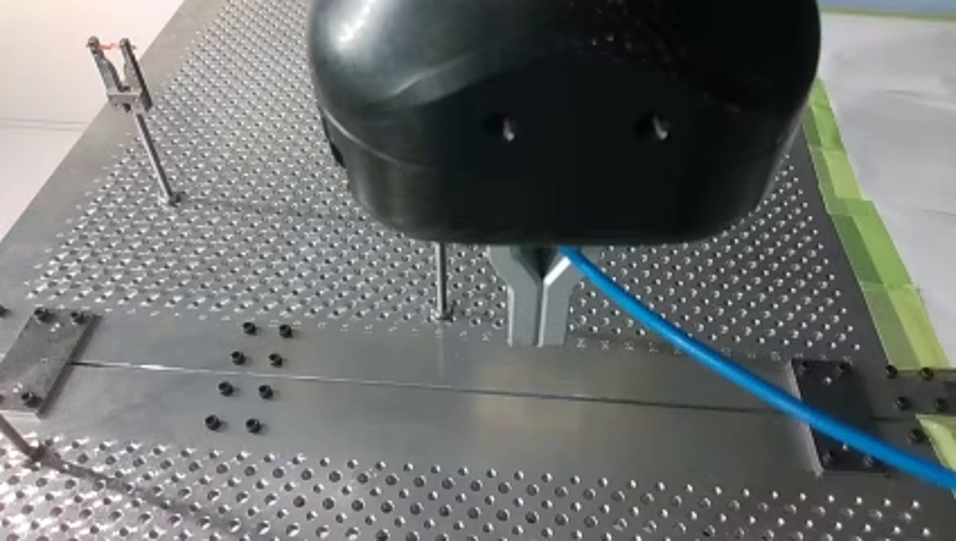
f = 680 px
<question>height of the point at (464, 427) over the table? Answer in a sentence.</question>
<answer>It's 0.000 m up.</answer>
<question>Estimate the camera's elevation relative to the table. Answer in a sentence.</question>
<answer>It's 0.457 m up.</answer>
